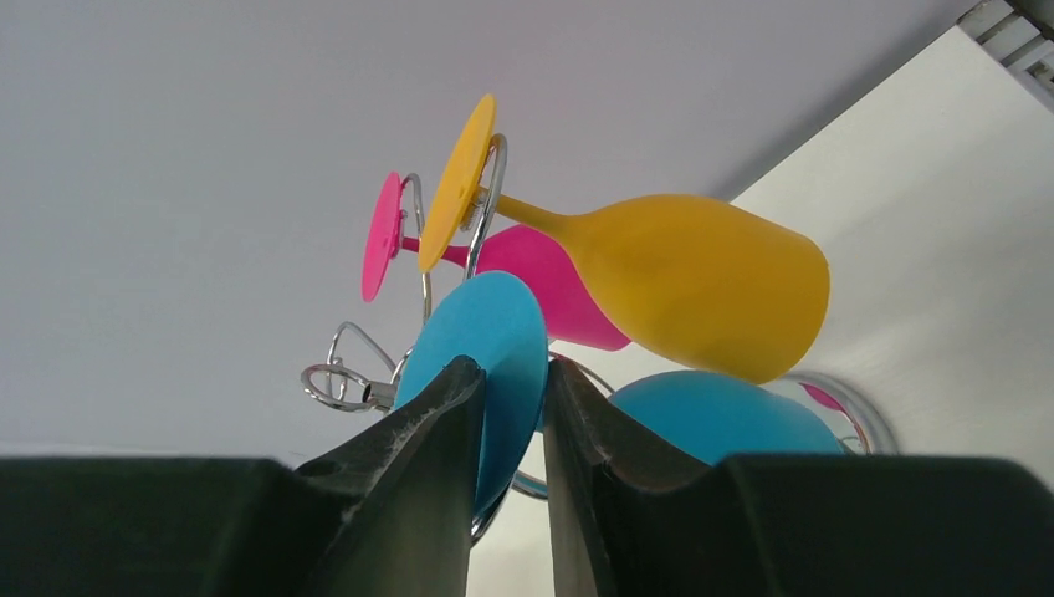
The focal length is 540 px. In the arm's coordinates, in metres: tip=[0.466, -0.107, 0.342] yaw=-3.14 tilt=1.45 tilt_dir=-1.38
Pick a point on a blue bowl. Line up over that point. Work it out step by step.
Blue bowl: pixel (727, 417)
Spot straight below the gripper: (729, 414)
Offset right in the image ≈ -0.002 m
Offset up in the image ≈ -0.001 m
Image right, in the arm's axes = (cos(yaw), sin(yaw)) = (cos(-3.14), sin(-3.14)) = (-1.000, -0.002)
Image up, in the arm's axes = (-sin(yaw), cos(yaw)) = (0.002, -1.000)
Move = offset right · image right + offset up · image up = -0.002 · (-1.000, -0.002) + (-0.001) · (0.002, -1.000) = (0.002, 0.001) m
New position = tip + move = (0.466, -0.107) + (0.002, 0.001) = (0.468, -0.106) m
Length of the move = √(0.002² + 0.001²) = 0.002 m
Already lined up (within 0.02 m)? 0.002 < 0.02, so yes
